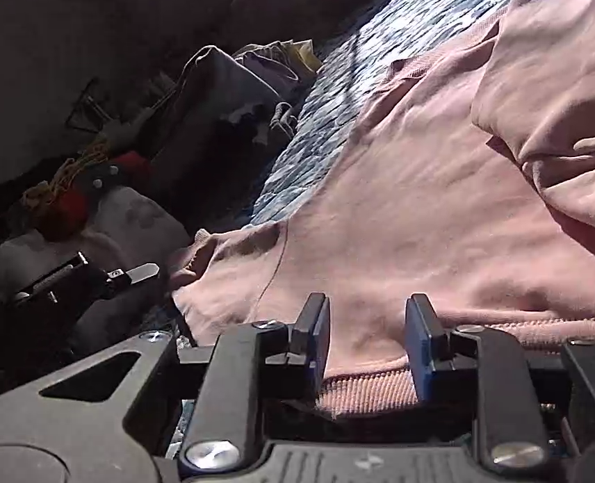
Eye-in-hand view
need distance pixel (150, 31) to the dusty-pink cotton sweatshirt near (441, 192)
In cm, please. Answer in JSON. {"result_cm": 239.8}
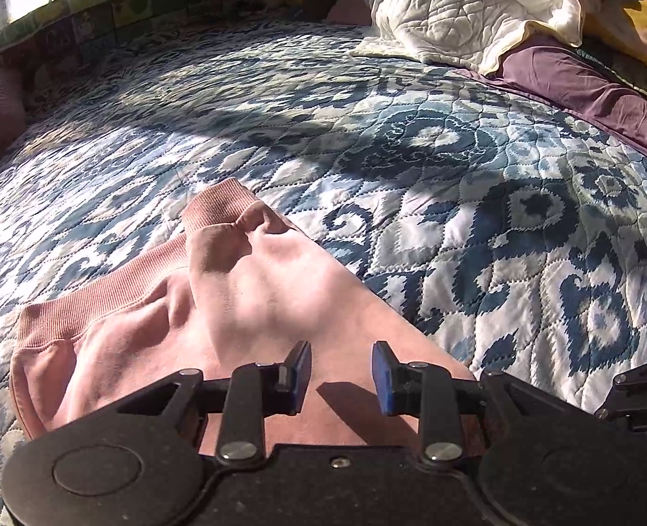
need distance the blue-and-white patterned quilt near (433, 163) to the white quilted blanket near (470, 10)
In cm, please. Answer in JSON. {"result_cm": 54.1}
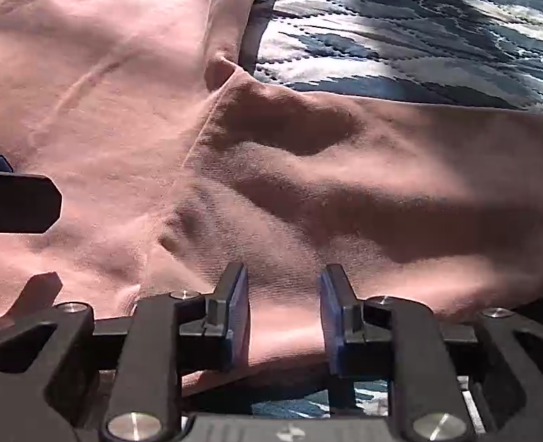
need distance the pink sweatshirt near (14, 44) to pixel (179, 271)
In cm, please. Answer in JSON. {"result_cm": 16.8}
